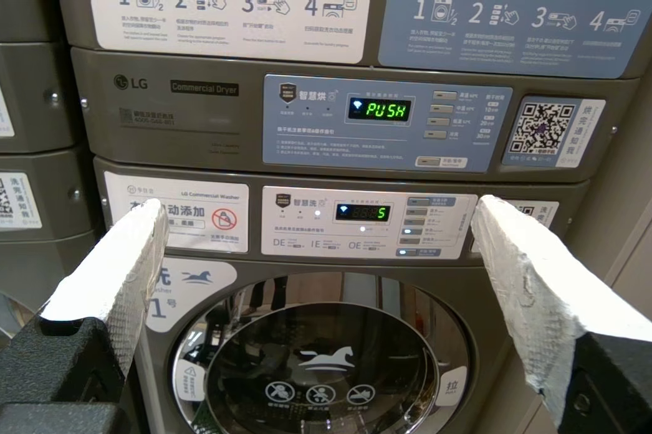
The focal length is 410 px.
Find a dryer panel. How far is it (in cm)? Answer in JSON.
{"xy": [386, 121], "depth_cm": 46.2}
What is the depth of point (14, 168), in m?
0.522
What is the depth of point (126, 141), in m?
0.487
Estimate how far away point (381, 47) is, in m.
0.423
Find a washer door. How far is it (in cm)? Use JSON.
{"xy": [324, 368], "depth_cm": 70.4}
